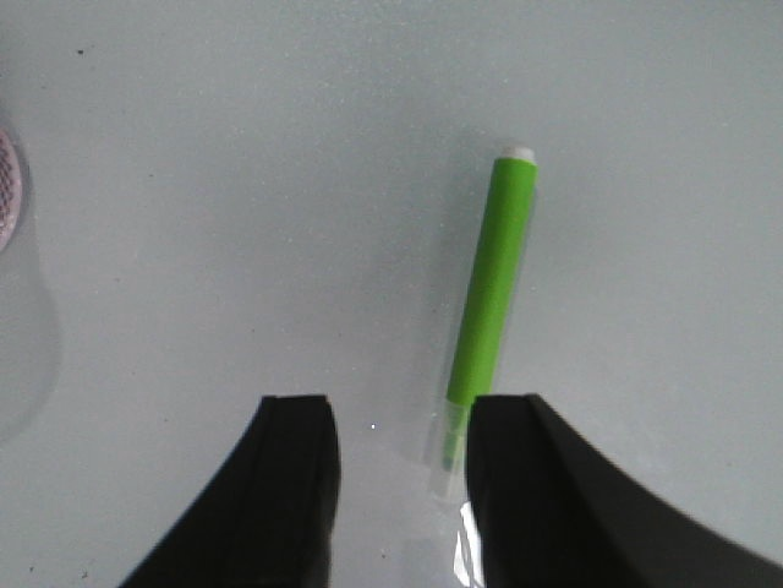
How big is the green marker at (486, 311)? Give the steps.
Real size ≈ 12.4 cm
Opposite edges: (455, 465), (520, 147)
Apparent size = √((520 - 455)² + (465 - 147)²) = 325 px
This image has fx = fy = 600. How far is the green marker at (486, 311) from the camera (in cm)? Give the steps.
Distance = focal length · real size / apparent size = 600 · 12.4 / 325 = 22.9 cm
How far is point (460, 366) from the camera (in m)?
0.224
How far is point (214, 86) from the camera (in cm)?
24.1
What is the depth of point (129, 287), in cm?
24.4
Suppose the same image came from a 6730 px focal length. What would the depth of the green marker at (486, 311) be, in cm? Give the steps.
Distance = focal length · real size / apparent size = 6730 · 12.4 / 325 = 256.8 cm
